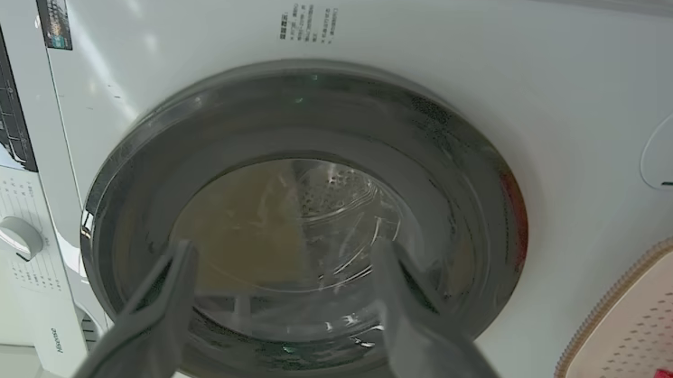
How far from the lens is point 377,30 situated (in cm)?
39.6

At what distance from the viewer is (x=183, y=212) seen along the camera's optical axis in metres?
0.481

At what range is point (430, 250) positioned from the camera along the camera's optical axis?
519mm

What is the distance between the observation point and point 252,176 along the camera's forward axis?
487mm

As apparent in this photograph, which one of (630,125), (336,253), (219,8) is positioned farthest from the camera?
(336,253)

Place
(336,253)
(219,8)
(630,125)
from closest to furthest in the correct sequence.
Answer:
(219,8) → (630,125) → (336,253)

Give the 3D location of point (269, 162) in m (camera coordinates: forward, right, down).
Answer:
(0.481, -0.074, -0.028)

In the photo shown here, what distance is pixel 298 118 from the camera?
394 mm

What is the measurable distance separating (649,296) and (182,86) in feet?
1.704

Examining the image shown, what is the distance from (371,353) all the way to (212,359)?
0.727 ft

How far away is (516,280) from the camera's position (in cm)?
52.8

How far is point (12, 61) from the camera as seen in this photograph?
0.376 m

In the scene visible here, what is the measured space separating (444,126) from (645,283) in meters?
0.280

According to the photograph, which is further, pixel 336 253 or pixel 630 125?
pixel 336 253

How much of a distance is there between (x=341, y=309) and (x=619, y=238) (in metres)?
0.350

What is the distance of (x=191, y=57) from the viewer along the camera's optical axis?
1.276 ft

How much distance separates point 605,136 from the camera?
1.585ft

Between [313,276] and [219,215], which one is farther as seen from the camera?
[313,276]

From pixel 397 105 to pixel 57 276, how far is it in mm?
463

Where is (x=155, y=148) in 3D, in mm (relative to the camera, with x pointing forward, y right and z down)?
(385, -162, -37)

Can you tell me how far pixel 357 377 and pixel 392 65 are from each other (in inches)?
17.00

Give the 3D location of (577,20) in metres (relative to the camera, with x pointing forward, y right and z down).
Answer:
(0.417, 0.201, -0.142)

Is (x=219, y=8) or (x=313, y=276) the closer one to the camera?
(x=219, y=8)
